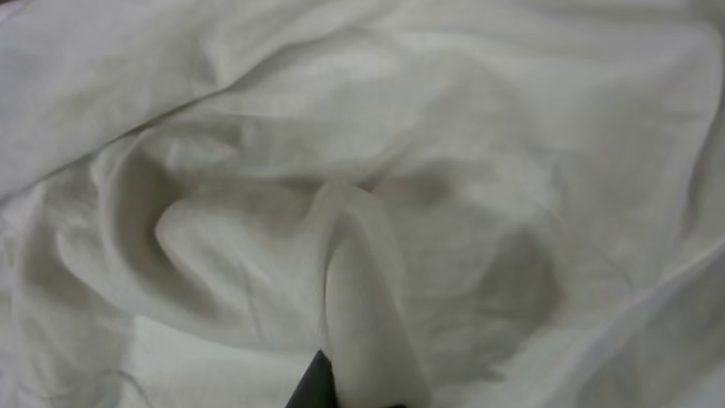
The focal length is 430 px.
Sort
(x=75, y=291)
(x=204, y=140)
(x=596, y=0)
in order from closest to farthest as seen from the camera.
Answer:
1. (x=596, y=0)
2. (x=204, y=140)
3. (x=75, y=291)

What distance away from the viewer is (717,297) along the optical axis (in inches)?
4.44

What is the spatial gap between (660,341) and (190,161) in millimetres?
146

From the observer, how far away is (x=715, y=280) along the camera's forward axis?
4.45 inches

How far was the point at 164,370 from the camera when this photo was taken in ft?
0.49

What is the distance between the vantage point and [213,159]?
133mm

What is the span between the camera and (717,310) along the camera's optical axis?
11.2 cm

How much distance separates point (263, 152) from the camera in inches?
5.18

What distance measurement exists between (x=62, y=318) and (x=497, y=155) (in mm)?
163

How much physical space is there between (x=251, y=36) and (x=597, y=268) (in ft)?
0.38

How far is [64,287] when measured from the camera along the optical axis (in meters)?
0.15

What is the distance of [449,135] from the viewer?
122 mm

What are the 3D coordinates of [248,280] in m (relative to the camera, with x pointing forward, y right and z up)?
(0.123, -0.033, -0.022)

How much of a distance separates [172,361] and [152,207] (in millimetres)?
56

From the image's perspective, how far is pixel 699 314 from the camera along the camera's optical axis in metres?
0.11

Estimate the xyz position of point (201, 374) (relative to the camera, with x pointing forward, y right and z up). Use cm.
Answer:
(14.7, -5.6, -6.0)

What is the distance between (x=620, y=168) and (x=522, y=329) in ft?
0.17

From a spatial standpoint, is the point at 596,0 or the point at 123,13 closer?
the point at 596,0

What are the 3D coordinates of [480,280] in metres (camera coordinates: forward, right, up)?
(0.119, 0.033, -0.021)

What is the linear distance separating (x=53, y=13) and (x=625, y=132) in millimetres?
177

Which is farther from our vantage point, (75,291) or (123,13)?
(75,291)

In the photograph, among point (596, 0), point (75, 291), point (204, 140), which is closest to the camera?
point (596, 0)
